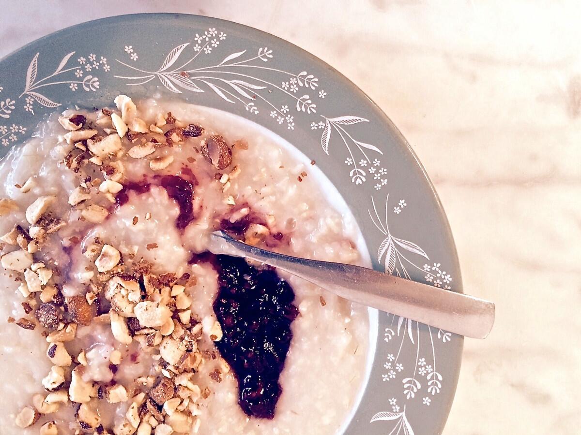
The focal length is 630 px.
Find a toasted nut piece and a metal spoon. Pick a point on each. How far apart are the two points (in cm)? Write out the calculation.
Toasted nut piece: at (151, 313), depth ≈ 23.8 cm
Metal spoon: at (376, 289), depth ≈ 23.9 cm
Offset in the image plane ≈ 8.6 cm
Depth offset = 23.9 - 23.8 = 0.1 cm
Straight-line distance = √(offset in the image plane² + depth offset²) = √(8.6² + 0.1²) = 8.6 cm
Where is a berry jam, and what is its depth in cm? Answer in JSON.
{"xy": [254, 330], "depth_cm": 25.7}
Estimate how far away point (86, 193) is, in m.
0.240
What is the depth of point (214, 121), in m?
0.245
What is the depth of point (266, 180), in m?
0.250
